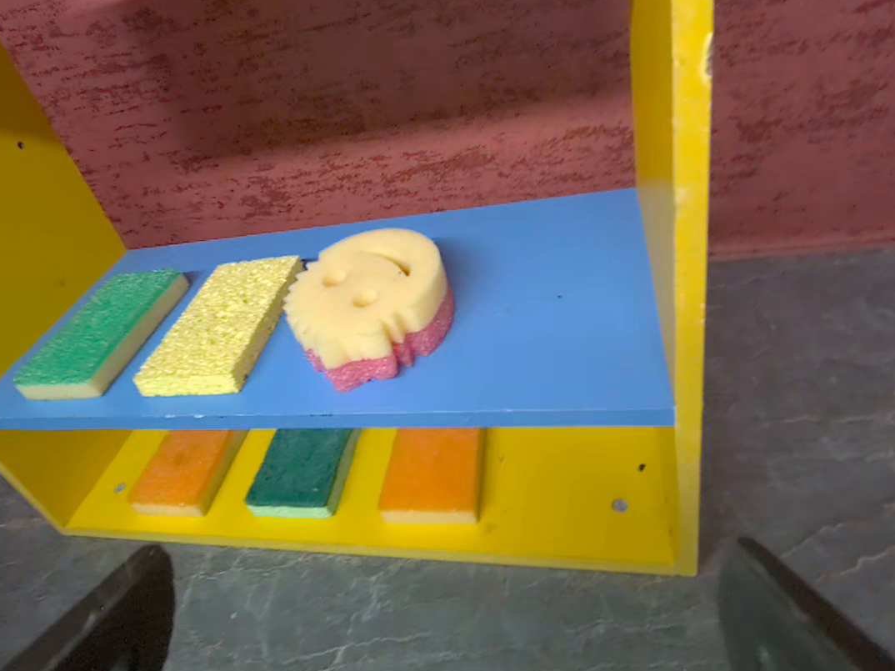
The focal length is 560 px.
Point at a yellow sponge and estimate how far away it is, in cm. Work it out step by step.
Location: (205, 358)
Edges: (178, 395), (281, 257)
Size in pixels = sqrt((281 - 178)**2 + (395 - 257)**2) = 172 px
True size ~ 12.1 cm
Distance from the camera = focal length * true size / size in pixels = 560 * 12.1 / 172 = 39.4 cm
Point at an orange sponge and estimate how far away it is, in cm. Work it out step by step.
Location: (432, 473)
Edges: (387, 474), (480, 477)
Size in pixels = sqrt((480 - 387)**2 + (477 - 474)**2) = 93 px
True size ~ 7.0 cm
Distance from the camera = focal length * true size / size in pixels = 560 * 7.0 / 93 = 42.2 cm
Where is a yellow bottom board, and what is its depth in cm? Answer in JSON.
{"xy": [560, 476], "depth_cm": 40.0}
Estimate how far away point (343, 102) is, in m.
0.57
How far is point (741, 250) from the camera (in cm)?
57.7
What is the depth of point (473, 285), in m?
0.38
